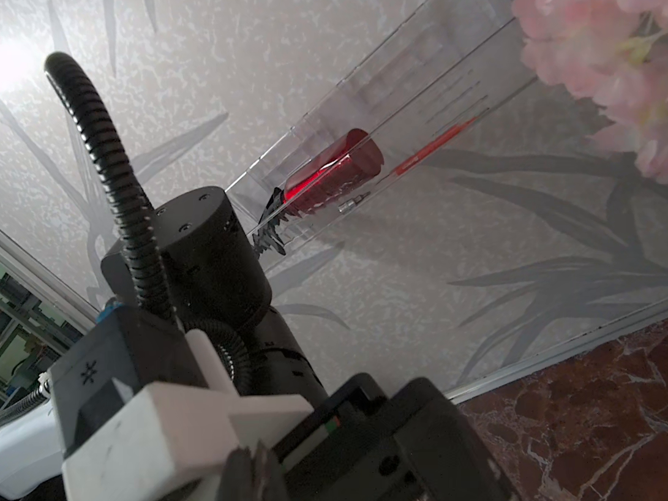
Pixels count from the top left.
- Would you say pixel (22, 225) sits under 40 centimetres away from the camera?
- no
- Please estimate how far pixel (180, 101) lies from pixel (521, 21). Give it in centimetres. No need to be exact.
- I'd say 39 centimetres.
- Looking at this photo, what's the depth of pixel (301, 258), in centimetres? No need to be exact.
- About 60 centimetres from the camera.
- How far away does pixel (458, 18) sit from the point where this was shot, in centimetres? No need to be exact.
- 43 centimetres, roughly.
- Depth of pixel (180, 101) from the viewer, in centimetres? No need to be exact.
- Maybe 48 centimetres.
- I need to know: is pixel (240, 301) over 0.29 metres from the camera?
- no
